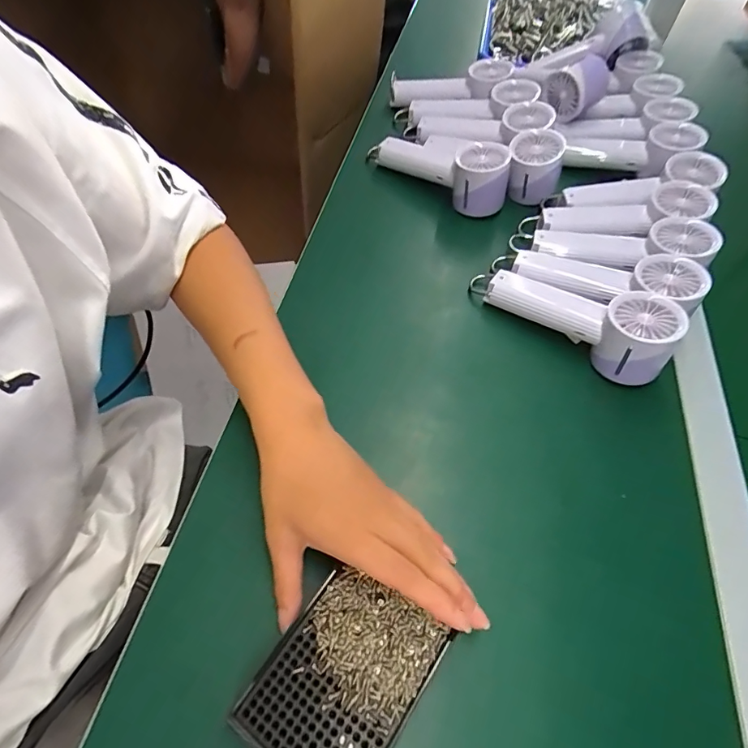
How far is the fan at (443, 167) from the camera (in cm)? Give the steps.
Opposite edges: (366, 160), (510, 173)
True span ≈ 18.3 cm
Span in pixels = √((510 - 366)² + (173 - 160)²) = 145 px
Focal length ≈ 450 px
Depth = focal length × true span / span in pixels = 450 × 18.3 / 145 = 56.8 cm
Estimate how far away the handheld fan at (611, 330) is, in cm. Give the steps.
Opposite edges: (469, 288), (689, 322)
True span ≈ 21.5 cm
Span in pixels = √((689 - 469)² + (322 - 288)²) = 223 px
Depth = focal length × true span / span in pixels = 450 × 21.5 / 223 = 43.4 cm
